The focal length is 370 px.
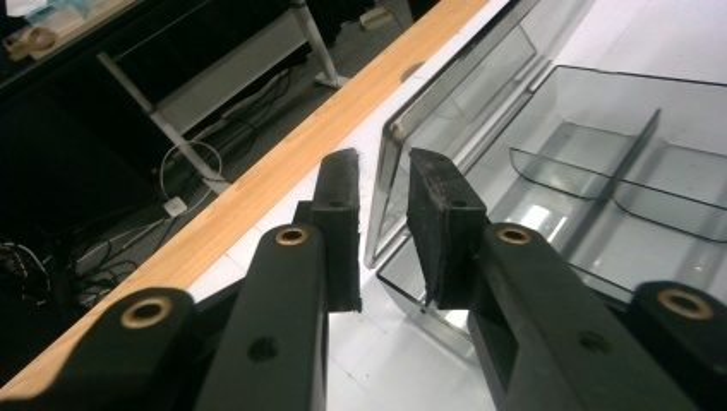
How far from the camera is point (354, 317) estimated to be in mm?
223

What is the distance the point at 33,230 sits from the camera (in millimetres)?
1479

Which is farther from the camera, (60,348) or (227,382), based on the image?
(60,348)

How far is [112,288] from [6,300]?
12.39 inches

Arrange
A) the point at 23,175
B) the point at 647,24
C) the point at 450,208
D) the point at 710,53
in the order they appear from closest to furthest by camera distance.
the point at 450,208 → the point at 710,53 → the point at 647,24 → the point at 23,175

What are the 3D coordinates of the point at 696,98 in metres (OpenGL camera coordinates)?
(0.174, 0.056, -0.193)

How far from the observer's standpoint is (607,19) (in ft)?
1.06

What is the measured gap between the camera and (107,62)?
1209 mm

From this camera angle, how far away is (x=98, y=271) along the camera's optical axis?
58.35 inches

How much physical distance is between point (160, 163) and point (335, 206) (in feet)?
5.30

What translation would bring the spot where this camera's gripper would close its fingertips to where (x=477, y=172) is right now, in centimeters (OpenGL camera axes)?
(6.1, 1.5, -10.8)

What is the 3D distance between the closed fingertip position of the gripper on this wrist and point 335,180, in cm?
1.6

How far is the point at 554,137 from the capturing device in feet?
0.84

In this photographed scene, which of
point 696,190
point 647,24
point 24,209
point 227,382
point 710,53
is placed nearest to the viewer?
point 227,382

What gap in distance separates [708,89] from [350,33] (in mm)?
2187

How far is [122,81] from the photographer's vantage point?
4.116ft

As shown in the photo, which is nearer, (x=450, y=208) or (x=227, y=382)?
(x=227, y=382)

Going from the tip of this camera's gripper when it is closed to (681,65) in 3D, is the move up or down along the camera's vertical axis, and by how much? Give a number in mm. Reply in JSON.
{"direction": "up", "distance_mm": 95}

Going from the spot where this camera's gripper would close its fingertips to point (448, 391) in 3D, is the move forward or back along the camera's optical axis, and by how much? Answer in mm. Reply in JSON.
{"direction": "forward", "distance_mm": 73}

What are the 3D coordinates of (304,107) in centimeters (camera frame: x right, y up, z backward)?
(-28.5, 47.2, -177.0)

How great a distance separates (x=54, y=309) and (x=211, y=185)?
67.1cm

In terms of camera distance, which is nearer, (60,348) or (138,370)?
(138,370)

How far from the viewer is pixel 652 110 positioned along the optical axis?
213 mm

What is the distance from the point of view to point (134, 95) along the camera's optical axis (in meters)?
1.29

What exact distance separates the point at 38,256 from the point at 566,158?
182.1cm

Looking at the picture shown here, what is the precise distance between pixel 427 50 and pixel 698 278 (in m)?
0.34

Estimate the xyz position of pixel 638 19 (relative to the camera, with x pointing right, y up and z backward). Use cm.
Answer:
(23.0, 15.6, -30.9)
